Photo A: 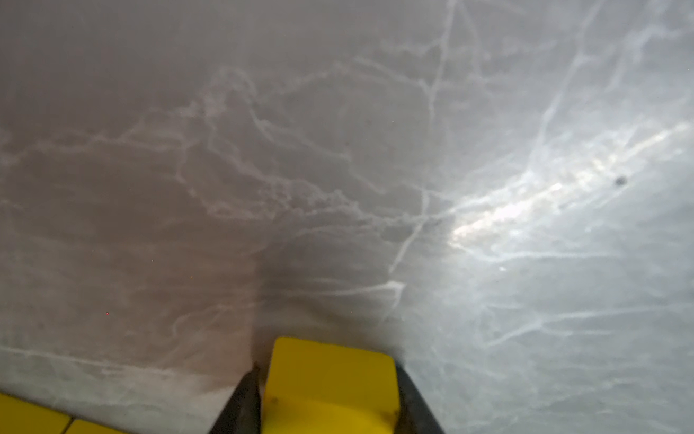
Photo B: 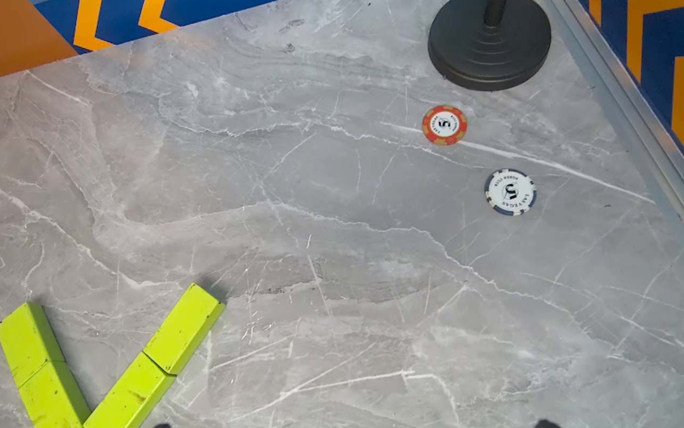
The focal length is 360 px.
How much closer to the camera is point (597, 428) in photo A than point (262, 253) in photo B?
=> 207mm
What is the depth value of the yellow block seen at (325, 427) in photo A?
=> 87mm
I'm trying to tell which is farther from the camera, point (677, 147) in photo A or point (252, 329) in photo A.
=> Point (252, 329) in photo A
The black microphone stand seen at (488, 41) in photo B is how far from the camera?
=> 349mm
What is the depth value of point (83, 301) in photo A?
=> 87mm
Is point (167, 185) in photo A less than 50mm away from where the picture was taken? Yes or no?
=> No
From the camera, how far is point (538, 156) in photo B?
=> 308mm
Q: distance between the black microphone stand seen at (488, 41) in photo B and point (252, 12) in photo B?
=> 276mm
